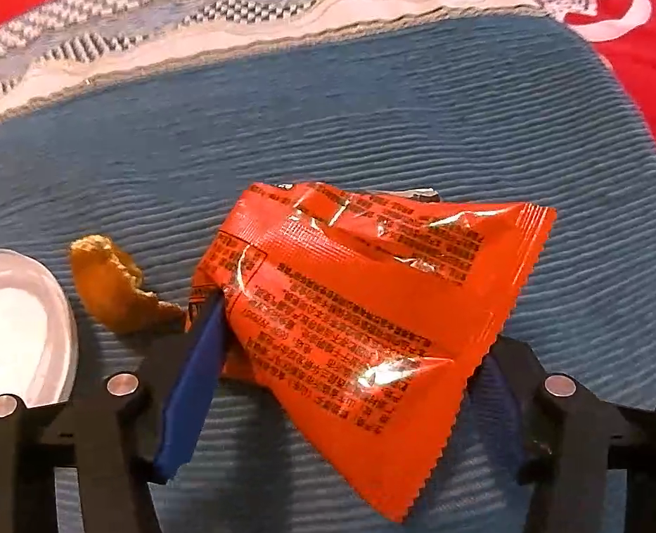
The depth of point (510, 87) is 7.9 in.
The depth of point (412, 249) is 4.2 in.
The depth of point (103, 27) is 10.9 in.
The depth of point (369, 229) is 4.4 in.
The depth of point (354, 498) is 4.7 in.
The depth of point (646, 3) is 9.6 in.
